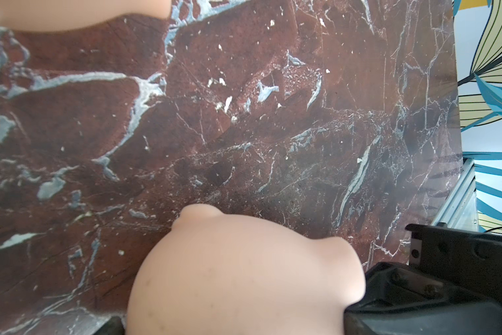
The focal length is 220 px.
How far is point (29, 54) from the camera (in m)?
0.106
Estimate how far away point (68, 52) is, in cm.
11.3
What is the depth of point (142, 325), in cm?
7.6
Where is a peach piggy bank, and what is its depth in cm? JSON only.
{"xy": [244, 291], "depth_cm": 7.7}
